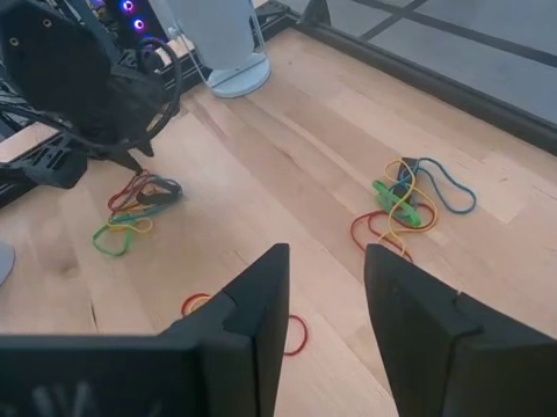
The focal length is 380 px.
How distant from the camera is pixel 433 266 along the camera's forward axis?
34.1 centimetres

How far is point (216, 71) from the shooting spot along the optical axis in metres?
0.588

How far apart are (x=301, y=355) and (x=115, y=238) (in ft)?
0.921

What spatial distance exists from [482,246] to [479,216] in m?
0.034

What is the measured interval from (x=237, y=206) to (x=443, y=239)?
0.756ft

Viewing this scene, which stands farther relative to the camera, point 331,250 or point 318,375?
point 331,250

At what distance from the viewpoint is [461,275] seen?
0.329 metres

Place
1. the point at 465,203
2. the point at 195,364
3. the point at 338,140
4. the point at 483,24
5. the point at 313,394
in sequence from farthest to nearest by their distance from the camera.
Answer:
the point at 483,24, the point at 338,140, the point at 465,203, the point at 313,394, the point at 195,364

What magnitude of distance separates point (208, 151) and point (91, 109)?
22.3cm

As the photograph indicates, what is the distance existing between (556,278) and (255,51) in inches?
20.60

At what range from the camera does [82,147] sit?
35.7 centimetres

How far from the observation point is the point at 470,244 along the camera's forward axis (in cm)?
34.3

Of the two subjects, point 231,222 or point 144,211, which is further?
point 144,211

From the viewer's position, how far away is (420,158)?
1.322 ft

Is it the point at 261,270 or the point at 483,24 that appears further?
the point at 483,24

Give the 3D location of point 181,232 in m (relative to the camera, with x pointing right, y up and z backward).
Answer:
(-0.115, -0.028, -0.451)

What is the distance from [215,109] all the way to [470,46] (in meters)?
1.781

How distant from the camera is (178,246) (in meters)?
0.440

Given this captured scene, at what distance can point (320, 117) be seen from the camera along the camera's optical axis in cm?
50.5

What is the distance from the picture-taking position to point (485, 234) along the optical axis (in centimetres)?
34.5

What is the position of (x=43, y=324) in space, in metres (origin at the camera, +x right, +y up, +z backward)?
(-0.262, -0.130, -0.426)

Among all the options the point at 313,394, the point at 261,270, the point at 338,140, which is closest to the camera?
the point at 261,270

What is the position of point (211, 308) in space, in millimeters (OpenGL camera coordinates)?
(-12, -18, -69)
